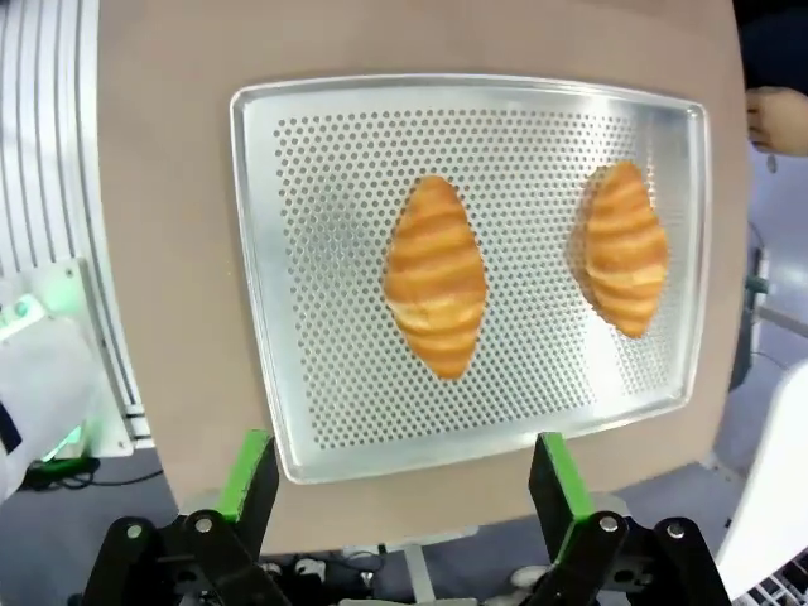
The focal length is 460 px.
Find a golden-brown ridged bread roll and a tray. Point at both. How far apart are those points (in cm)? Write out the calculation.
Golden-brown ridged bread roll: at (436, 274), depth ≈ 29.6 cm
Tray: at (332, 152), depth ≈ 30.5 cm
Offset across the image ≈ 11.3 cm
Depth offset = 30.5 − 29.6 = 0.9 cm
Distance = √(offset across the image² + depth offset²) = √(11.3² + 0.9²) = 11.3 cm
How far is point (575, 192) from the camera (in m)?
0.344
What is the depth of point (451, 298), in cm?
29.7
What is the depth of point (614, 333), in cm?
38.6
